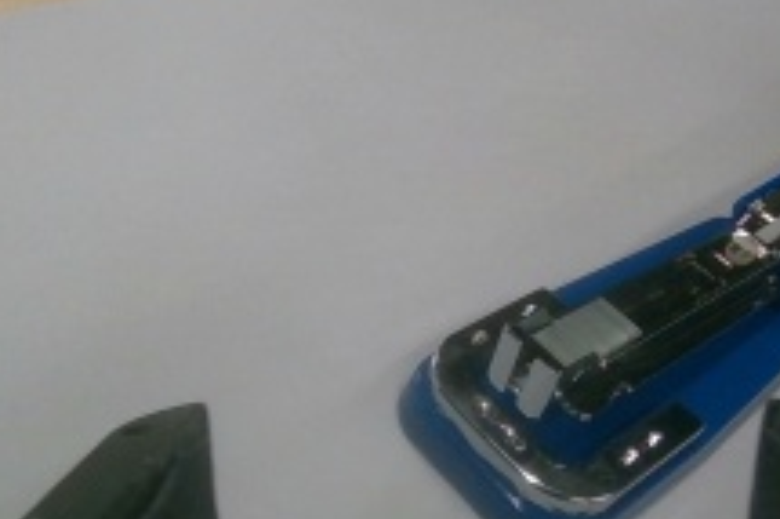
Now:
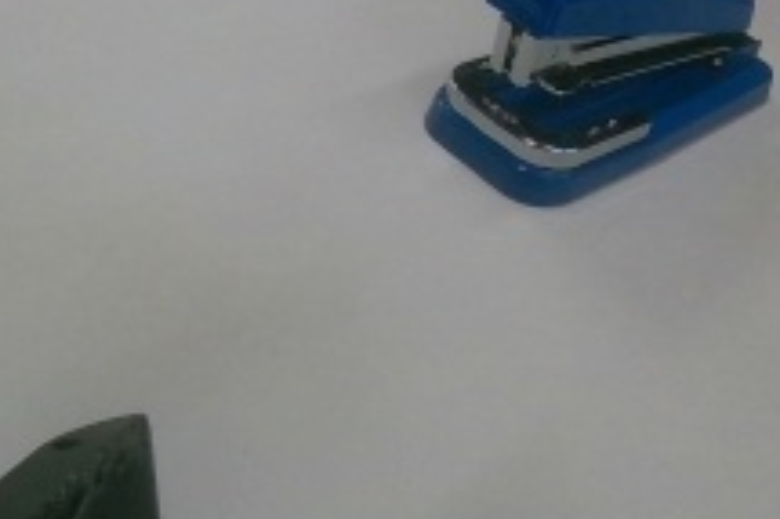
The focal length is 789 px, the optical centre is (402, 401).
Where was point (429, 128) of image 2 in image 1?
[401, 417]
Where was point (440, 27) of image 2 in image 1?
[419, 227]
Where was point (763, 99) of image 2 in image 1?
out of view
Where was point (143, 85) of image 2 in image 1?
[4, 363]
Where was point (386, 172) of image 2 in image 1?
[340, 510]
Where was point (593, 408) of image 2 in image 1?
out of view
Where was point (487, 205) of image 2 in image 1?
out of view
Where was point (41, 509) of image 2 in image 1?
on the gripper
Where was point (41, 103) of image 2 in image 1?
out of view
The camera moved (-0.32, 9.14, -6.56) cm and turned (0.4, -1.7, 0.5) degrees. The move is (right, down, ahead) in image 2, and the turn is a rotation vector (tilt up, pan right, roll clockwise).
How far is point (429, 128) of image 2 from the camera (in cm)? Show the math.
Match in image 1: (401, 417)
Lens distortion: small
Corrected for the turn = (401, 417) rotated by (-0.4, 1.7, -0.5) degrees = (425, 422)
Disparity in y = 422 - 128 = 294 px
Pixels from centre = 422 - 401 = 21 px
Depth = (focal length * move down - pixels from centre * move ahead) / disparity = (789 * 9.14 - 21 * (-6.56)) / 294 = (7211.46 - (-137.76)) / 294 = 7349.22 / 294 = 25.0 cm
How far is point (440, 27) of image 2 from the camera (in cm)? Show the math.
Match in image 1: (419, 227)
Lens distortion: small
Corrected for the turn = (419, 227) rotated by (-0.4, 1.7, -0.5) degrees = (441, 232)
Disparity in y = 232 - 27 = 205 px
Pixels from centre = 232 - 401 = -169 px
Depth = (focal length * move down - pixels from centre * move ahead) / disparity = (789 * 9.14 - (-169) * (-6.56)) / 205 = (7211.46 - 1108.64) / 205 = 6102.82 / 205 = 29.8 cm
